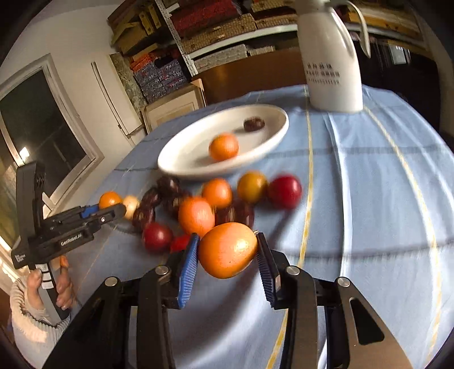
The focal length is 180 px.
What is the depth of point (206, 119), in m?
0.407
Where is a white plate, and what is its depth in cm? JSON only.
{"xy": [185, 156], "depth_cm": 35.0}
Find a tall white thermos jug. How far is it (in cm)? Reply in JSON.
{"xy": [330, 60], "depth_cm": 22.4}
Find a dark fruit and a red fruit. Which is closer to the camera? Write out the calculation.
Dark fruit: at (254, 123), depth ~ 31.4 cm
Red fruit: at (284, 190), depth ~ 16.6 cm
Comparison: 16.6 < 31.4
Closer: red fruit
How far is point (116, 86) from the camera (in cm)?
108.5
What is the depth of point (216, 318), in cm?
12.4
